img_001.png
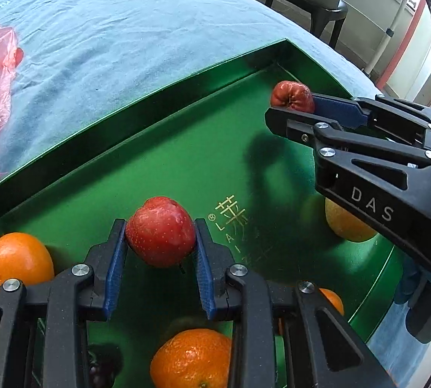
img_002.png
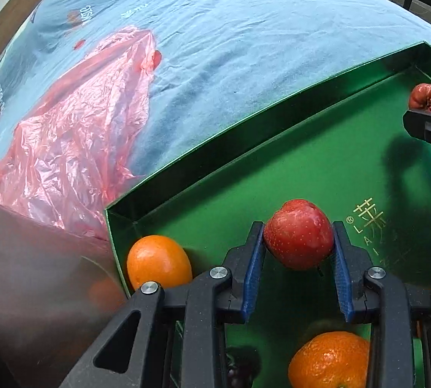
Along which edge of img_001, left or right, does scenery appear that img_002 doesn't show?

right

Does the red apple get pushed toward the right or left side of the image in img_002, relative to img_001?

right

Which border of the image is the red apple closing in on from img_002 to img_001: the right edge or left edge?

left edge

